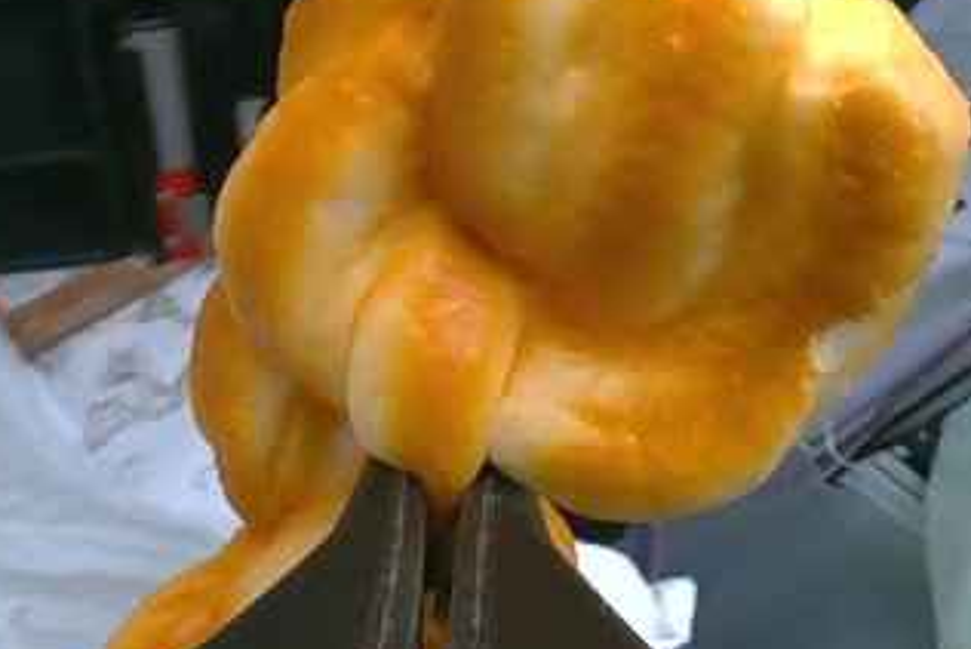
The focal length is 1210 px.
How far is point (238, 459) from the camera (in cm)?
13.6
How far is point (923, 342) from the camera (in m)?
0.838
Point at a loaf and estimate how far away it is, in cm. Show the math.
Position in the image: (563, 146)
Edge pixels: (226, 182), (891, 333)
Size in the image = √((891 - 226)² + (333 - 182)²) = 682 px
Physical size ≈ 6.8 cm
Distance from the camera = focal length · physical size / size in the image = 1210 · 6.8 / 682 = 12.1 cm
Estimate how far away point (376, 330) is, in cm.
11.7
